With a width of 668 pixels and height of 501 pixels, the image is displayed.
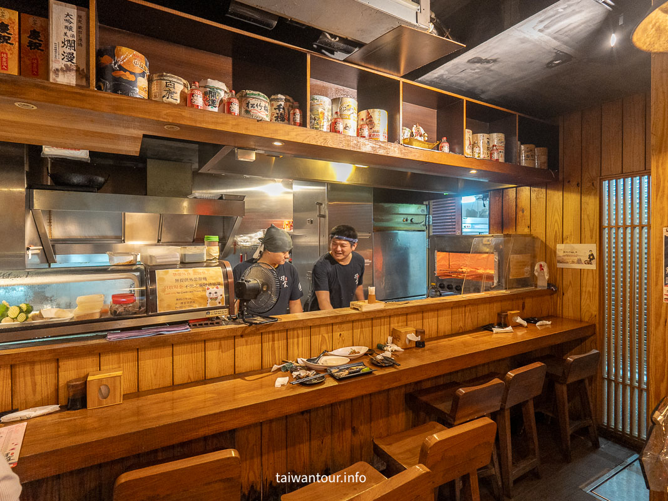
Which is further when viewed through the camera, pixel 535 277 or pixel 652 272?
pixel 535 277

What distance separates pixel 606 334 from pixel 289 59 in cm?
383

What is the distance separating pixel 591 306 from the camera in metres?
3.49

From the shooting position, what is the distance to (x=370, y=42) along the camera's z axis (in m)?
2.11

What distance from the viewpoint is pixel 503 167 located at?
121 inches

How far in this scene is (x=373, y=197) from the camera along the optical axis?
4.43 m

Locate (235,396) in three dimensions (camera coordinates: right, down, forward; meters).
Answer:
(-0.50, 0.74, 1.68)

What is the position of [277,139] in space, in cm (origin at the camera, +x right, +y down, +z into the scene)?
(-33, -63, 191)

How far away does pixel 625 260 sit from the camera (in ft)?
10.8

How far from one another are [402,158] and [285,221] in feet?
7.56

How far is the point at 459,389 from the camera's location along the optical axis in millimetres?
1941

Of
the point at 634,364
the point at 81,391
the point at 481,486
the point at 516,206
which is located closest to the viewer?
the point at 81,391

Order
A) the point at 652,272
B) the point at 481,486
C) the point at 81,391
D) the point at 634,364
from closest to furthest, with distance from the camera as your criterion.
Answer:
the point at 81,391, the point at 652,272, the point at 481,486, the point at 634,364

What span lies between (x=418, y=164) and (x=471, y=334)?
1.48 meters

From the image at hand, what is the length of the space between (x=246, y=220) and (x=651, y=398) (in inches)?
151

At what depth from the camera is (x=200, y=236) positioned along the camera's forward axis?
369 centimetres

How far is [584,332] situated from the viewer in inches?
131

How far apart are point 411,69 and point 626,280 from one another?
9.22ft

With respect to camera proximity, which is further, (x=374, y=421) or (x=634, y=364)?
(x=634, y=364)

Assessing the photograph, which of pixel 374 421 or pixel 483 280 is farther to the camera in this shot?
pixel 483 280

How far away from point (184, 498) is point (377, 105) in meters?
2.57

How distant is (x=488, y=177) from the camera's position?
3294 millimetres

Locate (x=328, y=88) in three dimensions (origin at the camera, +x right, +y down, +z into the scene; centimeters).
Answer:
(-4, -120, 251)
